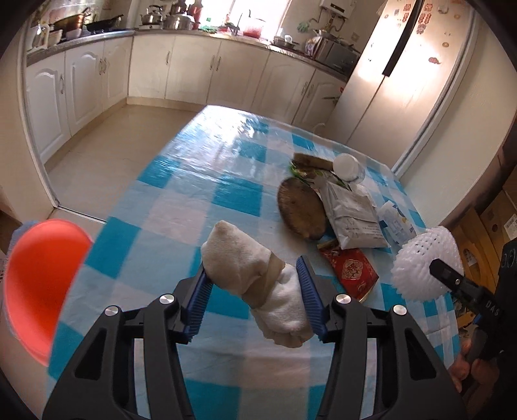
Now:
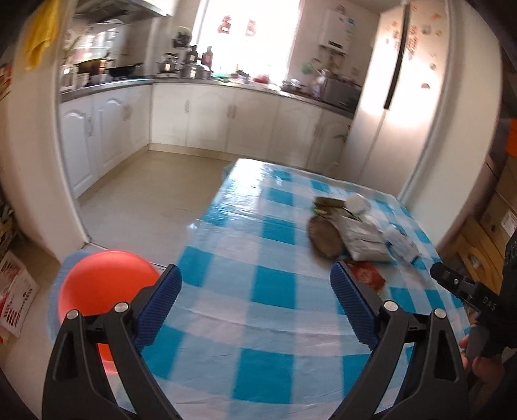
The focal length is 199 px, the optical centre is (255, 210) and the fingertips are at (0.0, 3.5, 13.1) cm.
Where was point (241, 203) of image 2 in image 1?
[193, 155]
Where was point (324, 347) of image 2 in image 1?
[285, 375]
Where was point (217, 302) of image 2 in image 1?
[131, 303]
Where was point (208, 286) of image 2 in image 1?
[125, 277]
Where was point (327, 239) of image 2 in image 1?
[305, 213]
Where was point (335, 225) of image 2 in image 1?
[319, 193]
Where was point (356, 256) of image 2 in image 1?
[345, 241]
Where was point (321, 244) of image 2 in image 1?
[295, 218]
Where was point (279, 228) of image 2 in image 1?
[240, 191]
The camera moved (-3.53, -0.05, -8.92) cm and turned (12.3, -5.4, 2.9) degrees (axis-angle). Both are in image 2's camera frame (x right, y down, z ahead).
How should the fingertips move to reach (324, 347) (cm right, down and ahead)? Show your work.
In image 1: (285, 375)
Lens distortion: too large to triangulate
Depth ≈ 16.9 cm
Right of the camera ≈ 7.5 cm
Down from the camera ≈ 14.8 cm
From the fingertips = (right, down, depth) - fingertips = (7.5, 14.8, 16.9) - (0.0, 3.5, 13.1) = (7.5, 11.3, 3.8) cm
Between the fingers? no
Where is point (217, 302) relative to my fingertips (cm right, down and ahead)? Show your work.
In image 1: (131, 303)
Lens distortion: too large to triangulate
Depth ≈ 19.8 cm
Right of the camera ≈ -4.2 cm
Down from the camera ≈ 10.1 cm
From the fingertips = (right, down, depth) - fingertips = (-4.2, 10.1, 19.8) - (0.0, 3.5, 13.1) = (-4.2, 6.6, 6.7) cm
Between the fingers? no
